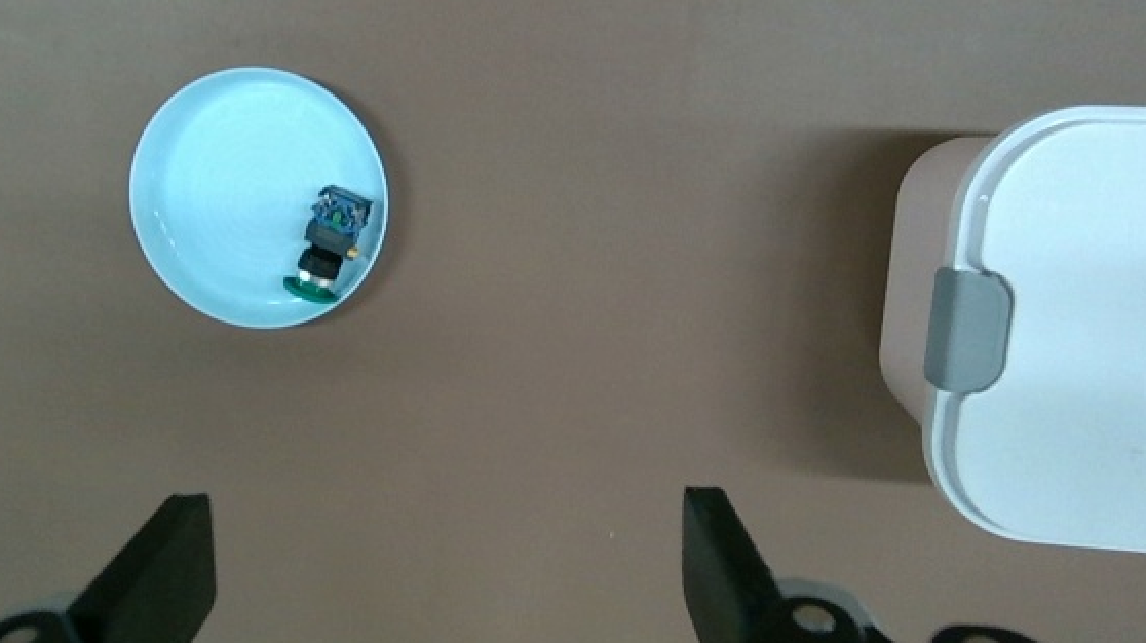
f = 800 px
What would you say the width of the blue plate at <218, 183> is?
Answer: ~18.5 cm
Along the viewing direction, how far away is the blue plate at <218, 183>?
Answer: ~57.4 cm
